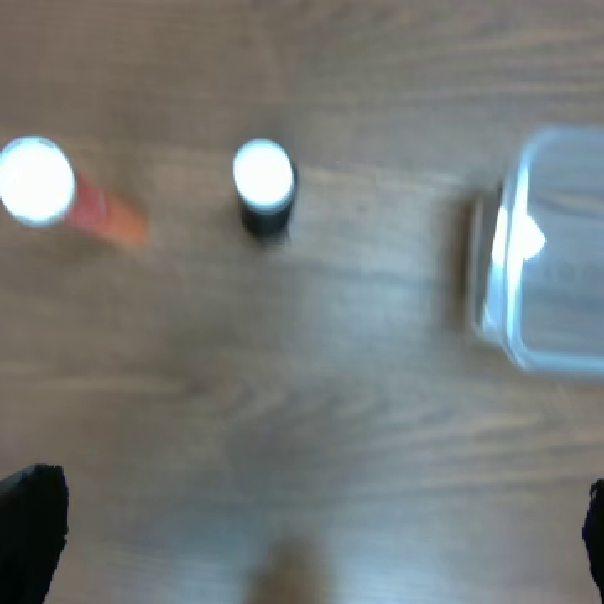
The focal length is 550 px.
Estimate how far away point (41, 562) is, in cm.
8.8
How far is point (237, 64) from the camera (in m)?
0.383
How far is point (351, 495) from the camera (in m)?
0.380
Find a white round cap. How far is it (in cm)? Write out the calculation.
Pixel: (32, 168)
Edge pixels: (15, 139), (56, 222)
Size in the image = sqrt((56 - 15)**2 + (222 - 139)**2) = 93 px
Actual size ~ 4.1 cm
Depth = focal length * actual size / size in the image = 550 * 4.1 / 93 = 24.2 cm
